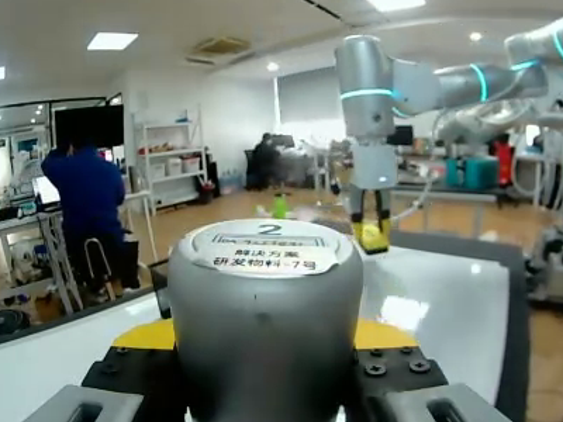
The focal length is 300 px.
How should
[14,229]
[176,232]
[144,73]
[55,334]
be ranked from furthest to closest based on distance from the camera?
[144,73] > [176,232] > [14,229] > [55,334]

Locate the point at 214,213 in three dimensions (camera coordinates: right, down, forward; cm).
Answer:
(-101.1, 3.8, 444.9)

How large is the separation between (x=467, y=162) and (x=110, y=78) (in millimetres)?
5737

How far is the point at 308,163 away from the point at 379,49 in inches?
205.37

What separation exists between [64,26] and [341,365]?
12.684 feet

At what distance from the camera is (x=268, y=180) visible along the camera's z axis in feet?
19.655

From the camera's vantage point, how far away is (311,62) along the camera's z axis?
504.9 centimetres

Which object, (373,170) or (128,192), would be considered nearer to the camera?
(373,170)

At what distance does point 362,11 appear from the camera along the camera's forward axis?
9.909 ft

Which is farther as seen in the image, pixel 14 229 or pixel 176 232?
pixel 176 232

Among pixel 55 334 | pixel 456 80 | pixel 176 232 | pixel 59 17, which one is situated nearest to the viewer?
pixel 55 334

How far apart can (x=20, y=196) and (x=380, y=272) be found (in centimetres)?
329.9

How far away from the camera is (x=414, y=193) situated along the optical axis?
1499 millimetres

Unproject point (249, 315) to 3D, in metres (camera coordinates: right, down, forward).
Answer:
(-0.007, 0.025, 0.067)

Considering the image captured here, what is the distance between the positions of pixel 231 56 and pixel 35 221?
4.267m

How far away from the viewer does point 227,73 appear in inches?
209.64

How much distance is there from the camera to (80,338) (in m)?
0.377

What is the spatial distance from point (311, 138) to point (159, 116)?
280.9 cm

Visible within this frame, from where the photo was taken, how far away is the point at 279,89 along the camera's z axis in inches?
224.79

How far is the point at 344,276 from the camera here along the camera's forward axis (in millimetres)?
75

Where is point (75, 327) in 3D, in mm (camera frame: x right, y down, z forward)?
(-359, 212, 405)

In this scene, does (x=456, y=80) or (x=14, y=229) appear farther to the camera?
(x=14, y=229)

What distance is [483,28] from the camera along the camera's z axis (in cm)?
278.2
